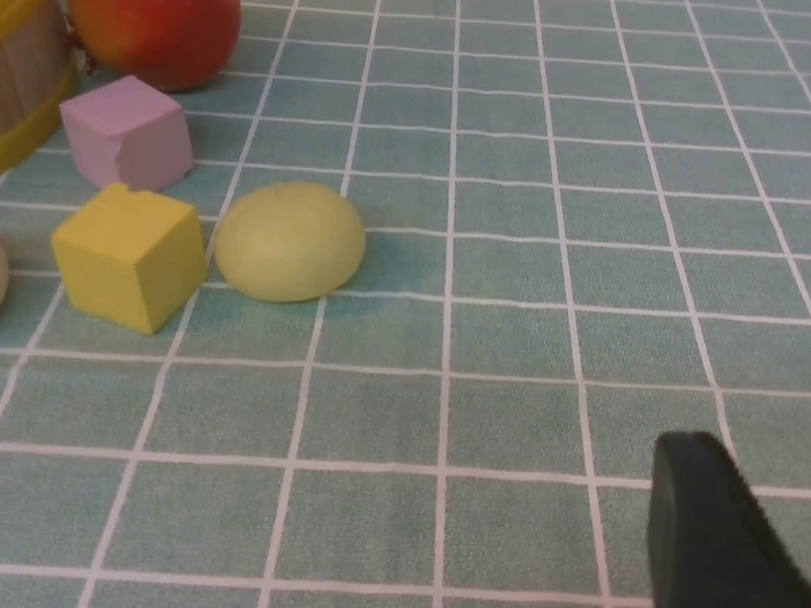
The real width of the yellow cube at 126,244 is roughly 5.4 cm.
